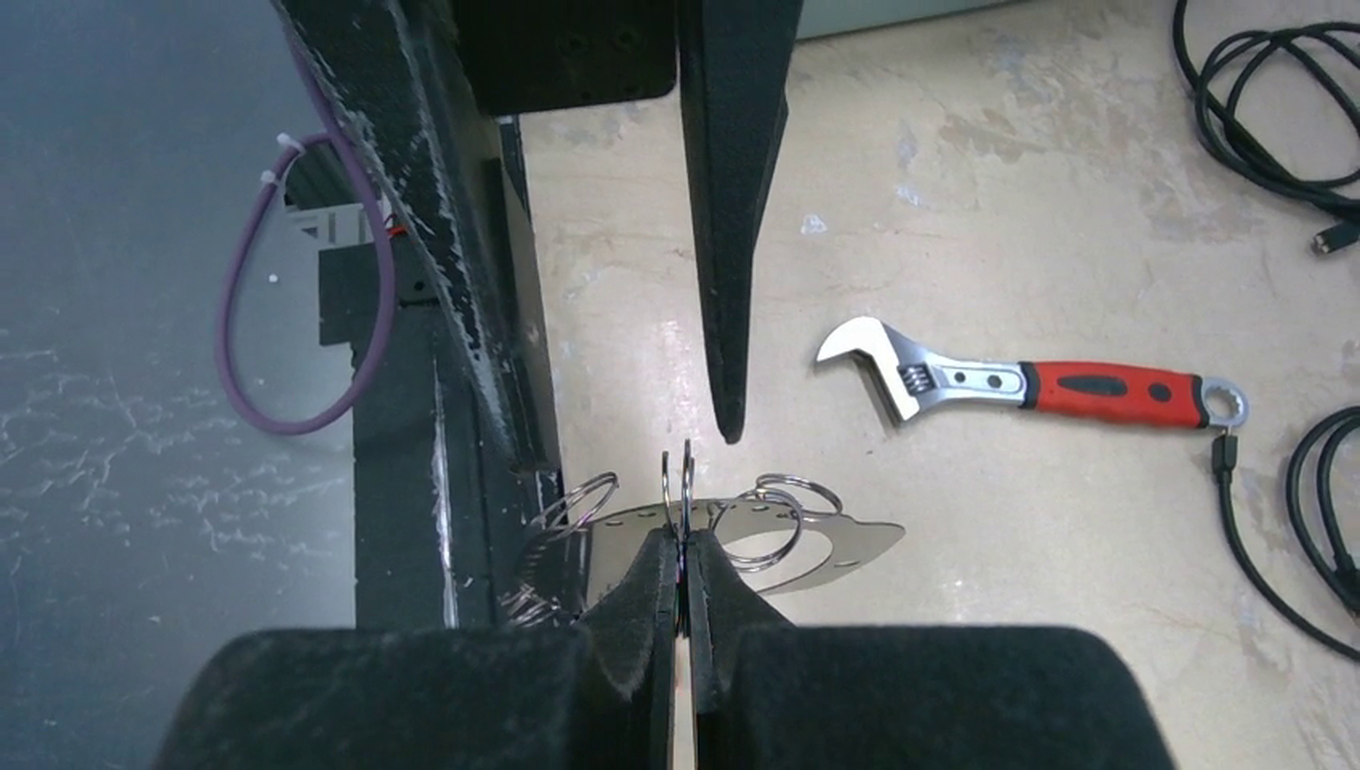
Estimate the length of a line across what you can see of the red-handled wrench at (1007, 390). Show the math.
Actual span ≈ 24.9 cm
Opposite edges: (817, 357), (1227, 429)
Apparent span = √((1227 − 817)² + (429 − 357)²) = 416 px
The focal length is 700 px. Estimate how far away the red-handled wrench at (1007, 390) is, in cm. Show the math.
Distance = focal length × actual span / apparent span = 700 × 24.9 / 416 = 41.9 cm
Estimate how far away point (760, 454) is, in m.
0.399
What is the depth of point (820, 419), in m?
0.407
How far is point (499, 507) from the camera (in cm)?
38.3
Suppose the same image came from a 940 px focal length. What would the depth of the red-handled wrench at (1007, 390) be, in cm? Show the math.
Distance = focal length × actual span / apparent span = 940 × 24.9 / 416 = 56.3 cm
